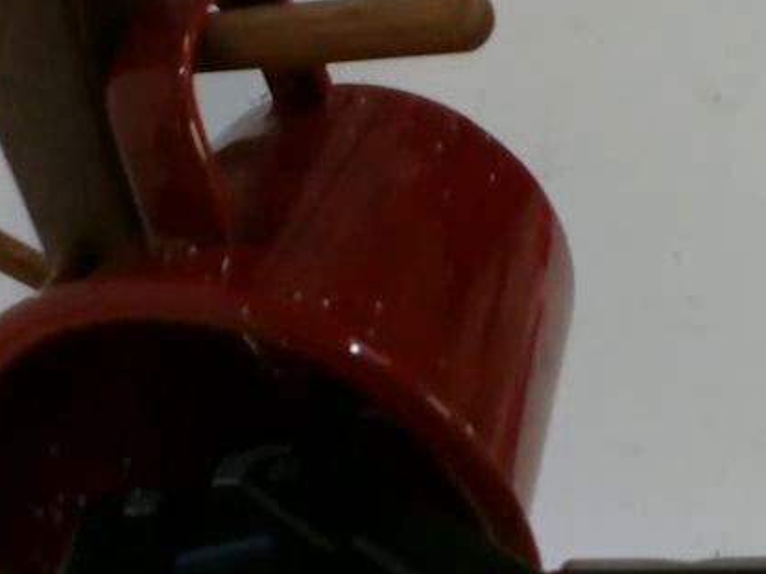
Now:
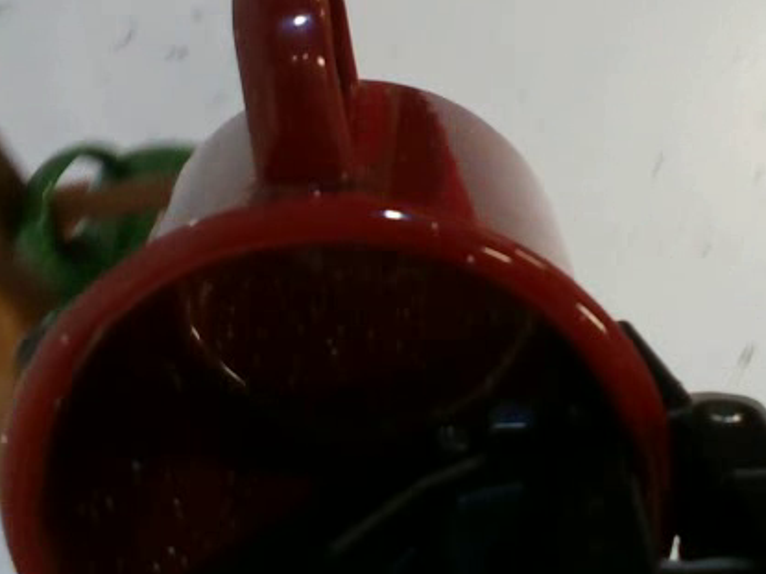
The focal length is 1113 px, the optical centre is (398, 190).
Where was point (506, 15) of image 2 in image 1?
[668, 163]
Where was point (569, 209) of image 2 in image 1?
[711, 399]
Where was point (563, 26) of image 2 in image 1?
[728, 190]
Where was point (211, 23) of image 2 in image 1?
hidden
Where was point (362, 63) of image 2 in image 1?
hidden
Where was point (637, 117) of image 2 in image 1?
out of view
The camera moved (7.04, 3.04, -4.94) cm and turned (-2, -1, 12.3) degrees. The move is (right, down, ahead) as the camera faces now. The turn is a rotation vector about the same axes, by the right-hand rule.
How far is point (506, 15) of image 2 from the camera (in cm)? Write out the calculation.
Same point in image 1: (668, 163)
Lens distortion: small
With the camera's turn undone = (668, 163) rotated by (2, 1, -12.3) degrees = (673, 65)
Parallax in x = 673 - 506 = 167 px
Pixels from centre = 673 - 398 = 275 px
Depth = (focal length * move right - pixels from centre * move ahead) / parallax = (1113 * 7.04 - 275 * (-4.94)) / 167 = (7835.52 - (-1358.5)) / 167 = 9194.02 / 167 = 55.1 cm
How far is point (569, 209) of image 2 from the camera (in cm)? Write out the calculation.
Same point in image 1: (711, 399)
Lens distortion: small
With the camera's turn undone = (711, 399) rotated by (2, 1, -12.3) degrees = (764, 287)
Parallax in x = 764 - 569 = 195 px
Pixels from centre = 764 - 398 = 366 px
Depth = (focal length * move right - pixels from centre * move ahead) / parallax = (1113 * 7.04 - 366 * (-4.94)) / 195 = (7835.52 - (-1808.04)) / 195 = 9643.56 / 195 = 49.5 cm
